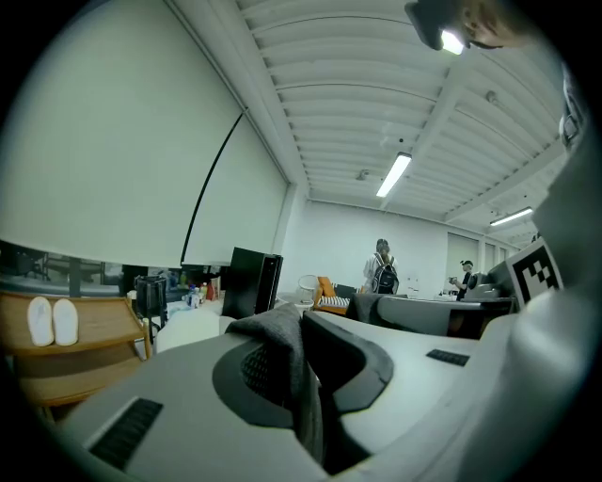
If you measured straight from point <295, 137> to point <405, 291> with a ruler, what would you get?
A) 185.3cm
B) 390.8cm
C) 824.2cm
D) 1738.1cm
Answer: B
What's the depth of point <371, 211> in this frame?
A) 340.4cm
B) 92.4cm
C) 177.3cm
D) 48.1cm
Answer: A
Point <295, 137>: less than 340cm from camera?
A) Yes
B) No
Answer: A
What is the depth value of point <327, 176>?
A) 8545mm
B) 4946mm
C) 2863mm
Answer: C
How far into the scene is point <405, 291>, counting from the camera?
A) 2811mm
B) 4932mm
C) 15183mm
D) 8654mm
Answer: A
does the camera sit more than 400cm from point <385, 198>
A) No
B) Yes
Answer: A
